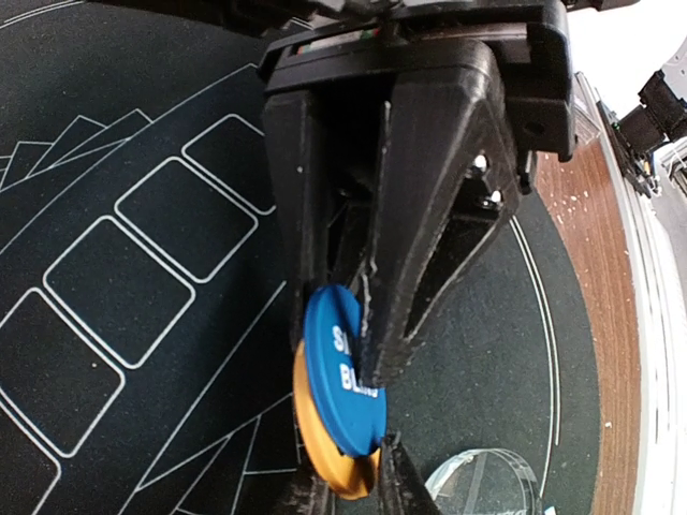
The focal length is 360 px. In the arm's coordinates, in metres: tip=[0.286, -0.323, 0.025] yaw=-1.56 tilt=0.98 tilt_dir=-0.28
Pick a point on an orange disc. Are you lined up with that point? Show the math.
Orange disc: at (351, 477)
Where the gripper would land if lowered vertically: (357, 453)
Gap right in the picture ≈ -0.009 m
Gap up in the picture ≈ -0.006 m
Picture right, in the arm's axes = (cos(yaw), sin(yaw)) = (cos(-1.56), sin(-1.56)) = (0.011, -1.000)
Picture up, in the arm's axes = (-sin(yaw), cos(yaw)) = (1.000, 0.011)
Move = gap right * picture right + gap up * picture up = -0.009 * (0.011, -1.000) + (-0.006) * (1.000, 0.011) = (-0.006, 0.009) m
Goal = tip + move = (0.286, -0.323) + (-0.006, 0.009) = (0.280, -0.314) m
Length of the move = sqrt((-0.006)^2 + 0.009^2) = 0.011 m
Lined up (within 0.02 m)? 0.011 < 0.02, so yes
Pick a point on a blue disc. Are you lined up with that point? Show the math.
Blue disc: at (351, 410)
Where the gripper would land if lowered vertically: (357, 453)
Gap right in the picture ≈ -0.009 m
Gap up in the picture ≈ 0.011 m
Picture right, in the arm's axes = (cos(yaw), sin(yaw)) = (cos(-1.56), sin(-1.56)) = (0.011, -1.000)
Picture up, in the arm's axes = (-sin(yaw), cos(yaw)) = (1.000, 0.011)
Move = gap right * picture right + gap up * picture up = -0.009 * (0.011, -1.000) + 0.011 * (1.000, 0.011) = (0.011, 0.009) m
Goal = tip + move = (0.286, -0.323) + (0.011, 0.009) = (0.297, -0.314) m
Length of the move = sqrt(0.011^2 + 0.009^2) = 0.014 m
Lined up (within 0.02 m)? 0.014 < 0.02, so yes
